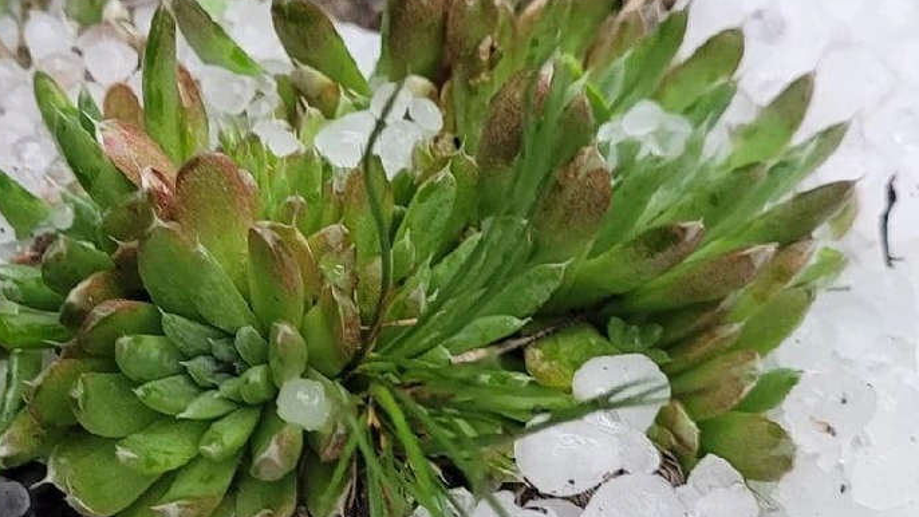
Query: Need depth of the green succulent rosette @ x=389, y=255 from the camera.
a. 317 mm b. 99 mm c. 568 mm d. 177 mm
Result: a
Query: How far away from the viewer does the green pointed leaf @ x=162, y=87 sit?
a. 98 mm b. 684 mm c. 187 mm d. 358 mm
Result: d
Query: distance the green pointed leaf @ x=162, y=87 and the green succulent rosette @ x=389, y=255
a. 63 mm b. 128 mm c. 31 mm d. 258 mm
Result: a
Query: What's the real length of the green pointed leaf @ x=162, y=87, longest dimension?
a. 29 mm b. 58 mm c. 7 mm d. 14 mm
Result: a
